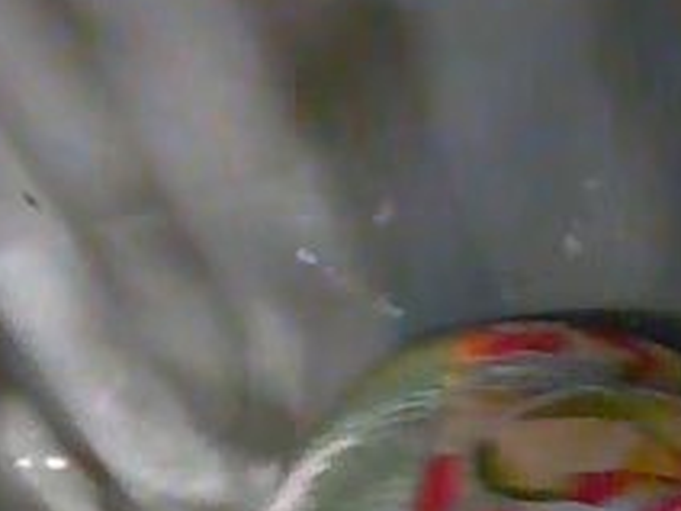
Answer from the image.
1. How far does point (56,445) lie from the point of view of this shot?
143 mm
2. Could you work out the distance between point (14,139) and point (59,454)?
45 mm
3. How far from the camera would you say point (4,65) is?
115 mm
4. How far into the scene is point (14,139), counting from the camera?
120 mm
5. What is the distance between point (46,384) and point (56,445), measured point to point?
10 mm
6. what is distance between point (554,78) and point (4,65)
56 mm
